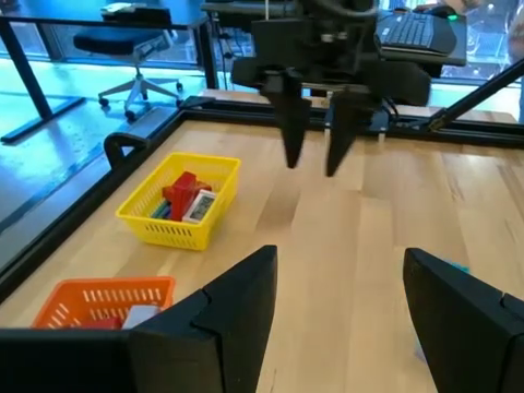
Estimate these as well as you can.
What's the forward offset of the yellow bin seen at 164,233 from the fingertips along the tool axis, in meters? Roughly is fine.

About 0.30 m

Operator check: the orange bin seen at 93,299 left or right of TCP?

Left

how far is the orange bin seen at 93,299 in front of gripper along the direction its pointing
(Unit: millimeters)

About 200 mm

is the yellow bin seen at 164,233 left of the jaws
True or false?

True

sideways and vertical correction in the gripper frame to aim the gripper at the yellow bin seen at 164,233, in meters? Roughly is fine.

Left by 0.19 m and down by 0.13 m

